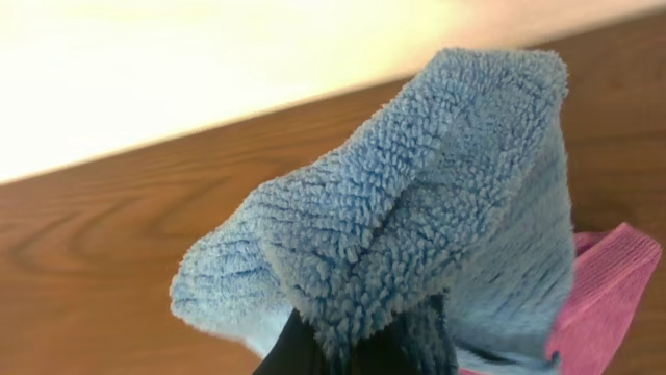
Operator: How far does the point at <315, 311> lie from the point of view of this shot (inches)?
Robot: 2.7 inches
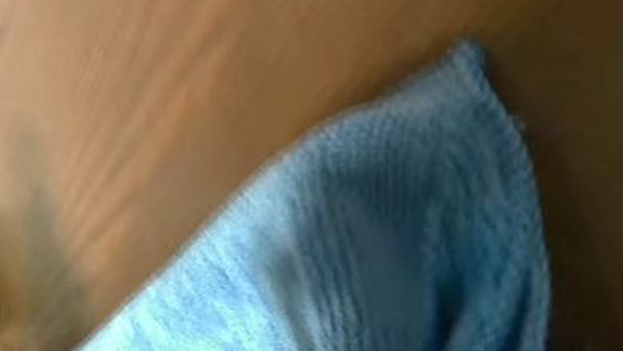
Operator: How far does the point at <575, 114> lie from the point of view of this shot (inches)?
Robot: 3.3 inches
